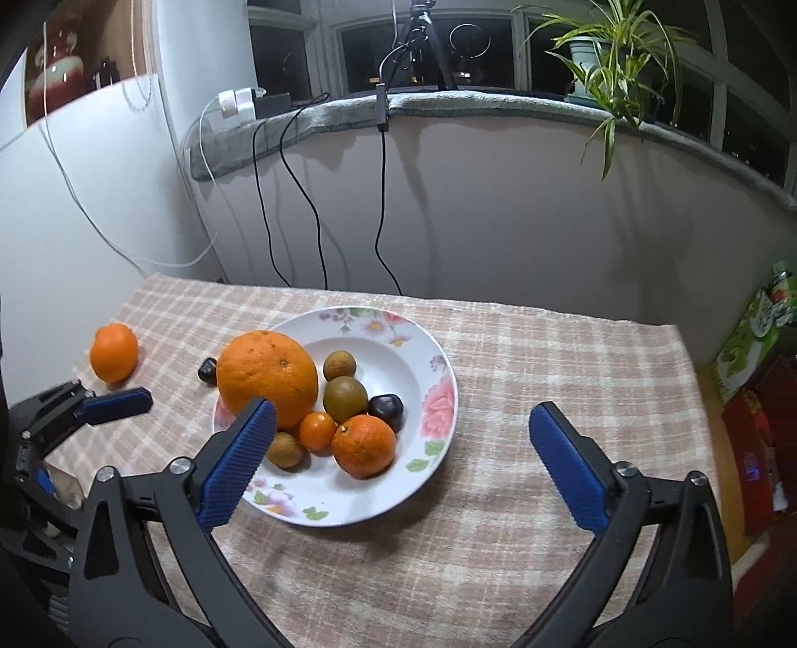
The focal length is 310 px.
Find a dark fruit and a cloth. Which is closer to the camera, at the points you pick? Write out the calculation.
Dark fruit: pixel (388, 408), depth: about 19.8 cm
Cloth: pixel (466, 561), depth: about 13.4 cm
Depths: 13.4 < 19.8
Closer to the camera: cloth
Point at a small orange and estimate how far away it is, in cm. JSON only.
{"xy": [317, 428], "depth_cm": 18.6}
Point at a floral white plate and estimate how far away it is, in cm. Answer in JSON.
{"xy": [397, 356], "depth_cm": 23.5}
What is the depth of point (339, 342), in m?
0.26
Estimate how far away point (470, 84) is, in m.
0.87
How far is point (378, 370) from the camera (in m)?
0.24
